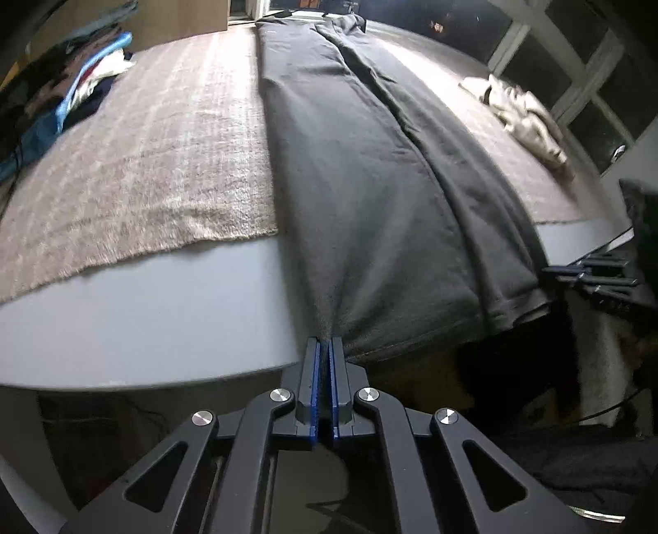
the pale table at pixel column 144, row 312 depth value: 109 mm
measured depth of point column 344, row 288: 128 mm
the pinkish checked blanket at pixel column 156, row 164 camera range: 150 mm
point column 287, row 351 depth estimate: 119 mm
